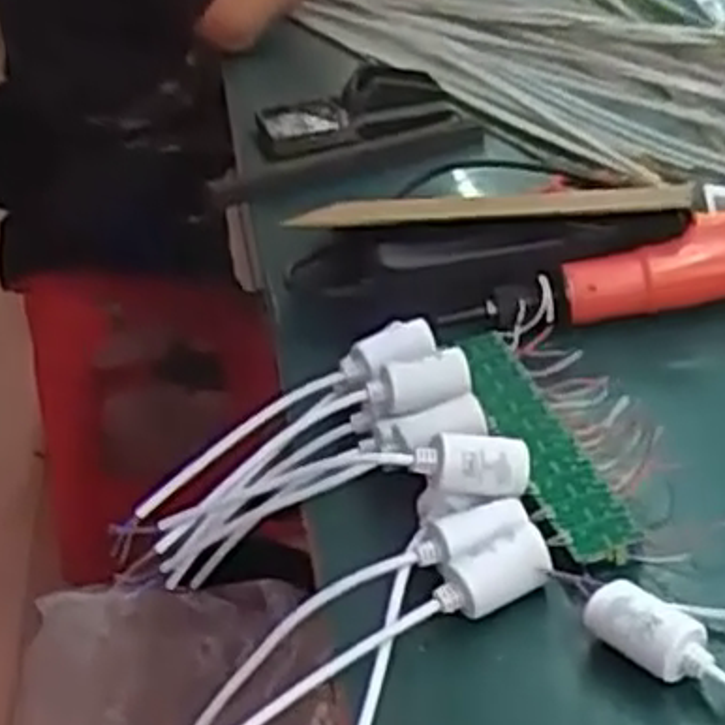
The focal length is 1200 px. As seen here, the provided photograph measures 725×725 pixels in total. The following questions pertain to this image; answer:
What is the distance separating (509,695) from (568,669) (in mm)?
30

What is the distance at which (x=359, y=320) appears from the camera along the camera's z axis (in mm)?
750

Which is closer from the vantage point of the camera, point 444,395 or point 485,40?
point 444,395

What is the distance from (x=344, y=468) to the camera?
626 mm

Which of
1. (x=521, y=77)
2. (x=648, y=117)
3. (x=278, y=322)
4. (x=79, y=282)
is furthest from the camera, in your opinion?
(x=79, y=282)

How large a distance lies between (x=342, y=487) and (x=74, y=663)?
0.400 metres

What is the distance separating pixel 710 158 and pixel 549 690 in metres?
0.586

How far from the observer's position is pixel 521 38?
1446mm

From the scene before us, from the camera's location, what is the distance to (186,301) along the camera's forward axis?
1766mm

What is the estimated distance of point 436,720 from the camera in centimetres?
50.2

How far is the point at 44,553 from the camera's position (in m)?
2.162

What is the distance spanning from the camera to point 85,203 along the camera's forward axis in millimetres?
1771

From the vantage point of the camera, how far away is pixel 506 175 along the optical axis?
1018 mm

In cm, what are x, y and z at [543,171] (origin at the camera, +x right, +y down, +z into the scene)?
(15.0, -15.7, 101.1)

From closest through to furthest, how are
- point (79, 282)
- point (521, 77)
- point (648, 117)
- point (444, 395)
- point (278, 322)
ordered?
point (444, 395) < point (278, 322) < point (648, 117) < point (521, 77) < point (79, 282)

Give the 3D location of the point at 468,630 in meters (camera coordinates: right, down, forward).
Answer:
(0.048, 0.121, 0.538)

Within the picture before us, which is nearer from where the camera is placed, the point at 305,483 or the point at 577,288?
the point at 305,483

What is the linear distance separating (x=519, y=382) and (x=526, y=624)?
0.185 meters

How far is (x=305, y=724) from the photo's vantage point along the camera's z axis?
109.0 centimetres

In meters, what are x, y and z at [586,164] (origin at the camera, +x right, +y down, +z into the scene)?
(0.182, -0.160, 0.990)

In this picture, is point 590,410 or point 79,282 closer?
point 590,410

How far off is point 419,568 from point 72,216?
53.10 inches

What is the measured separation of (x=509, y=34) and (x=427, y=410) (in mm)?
952
